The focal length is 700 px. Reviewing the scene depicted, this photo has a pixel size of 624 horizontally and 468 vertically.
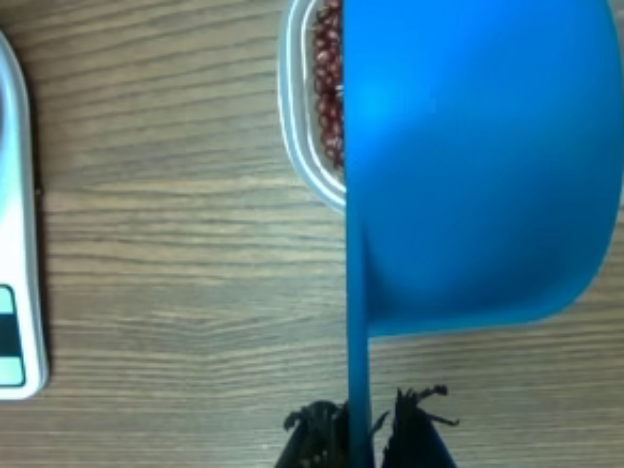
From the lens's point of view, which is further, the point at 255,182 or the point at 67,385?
the point at 67,385

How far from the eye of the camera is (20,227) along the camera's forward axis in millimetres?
364

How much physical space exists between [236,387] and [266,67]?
0.550 feet

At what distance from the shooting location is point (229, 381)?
1.234 ft

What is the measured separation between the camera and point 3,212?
363mm

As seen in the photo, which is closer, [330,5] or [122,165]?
[330,5]

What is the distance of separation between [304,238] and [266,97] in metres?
0.075

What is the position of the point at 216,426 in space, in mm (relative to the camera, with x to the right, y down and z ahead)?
(-48, 101, 380)

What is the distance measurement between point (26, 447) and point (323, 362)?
0.557 ft

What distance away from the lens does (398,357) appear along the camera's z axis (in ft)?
1.180

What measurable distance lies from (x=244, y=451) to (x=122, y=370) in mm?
78

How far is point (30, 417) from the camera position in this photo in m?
0.397

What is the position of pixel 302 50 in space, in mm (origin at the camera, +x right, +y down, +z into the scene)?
(-3, -76, 283)

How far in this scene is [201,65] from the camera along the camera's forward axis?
360 millimetres

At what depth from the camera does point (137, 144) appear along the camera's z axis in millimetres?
371

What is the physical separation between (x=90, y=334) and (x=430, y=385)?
0.182 metres

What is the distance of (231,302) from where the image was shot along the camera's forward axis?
1.218 feet

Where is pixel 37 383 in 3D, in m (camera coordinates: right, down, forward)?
(-0.140, 0.076, 0.379)

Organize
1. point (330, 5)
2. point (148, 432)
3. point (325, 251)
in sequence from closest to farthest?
point (330, 5) → point (325, 251) → point (148, 432)

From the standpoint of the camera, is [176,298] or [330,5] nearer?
[330,5]

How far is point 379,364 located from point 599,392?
0.370ft

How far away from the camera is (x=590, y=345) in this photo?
0.342 m

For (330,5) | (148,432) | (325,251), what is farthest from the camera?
(148,432)
